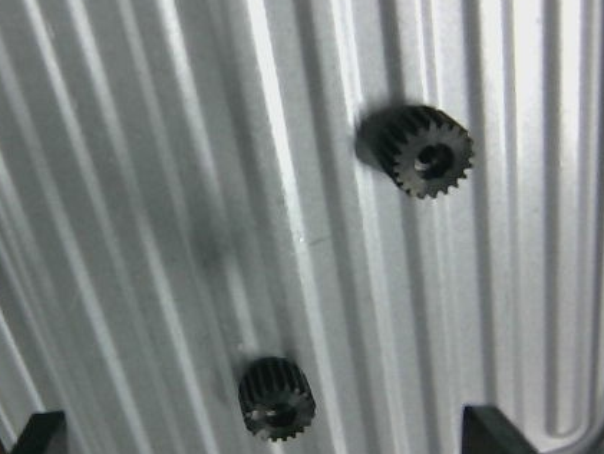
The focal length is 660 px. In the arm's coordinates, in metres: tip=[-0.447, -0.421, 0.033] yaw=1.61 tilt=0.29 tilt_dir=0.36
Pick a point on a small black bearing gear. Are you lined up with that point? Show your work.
Small black bearing gear: at (276, 398)
Going straight down, the gripper lands at: (240, 339)
Error right in the picture ~ 0.009 m
Error up in the picture ~ -0.013 m
Picture right, in the arm's axes = (cos(yaw), sin(yaw)) = (cos(1.61), sin(1.61)) = (-0.039, 0.999)
Picture up, in the arm's axes = (-sin(yaw), cos(yaw)) = (-0.999, -0.039)
Move = error right * picture right + error up * picture up = 0.009 * (-0.039, 0.999) + (-0.013) * (-0.999, -0.039) = (0.013, 0.009) m
Target = tip + move = (-0.447, -0.421) + (0.013, 0.009) = (-0.434, -0.412) m
Length of the move = sqrt(0.013**2 + 0.009**2) = 0.016 m
Lined up (within 0.02 m)? 0.016 < 0.02, so yes
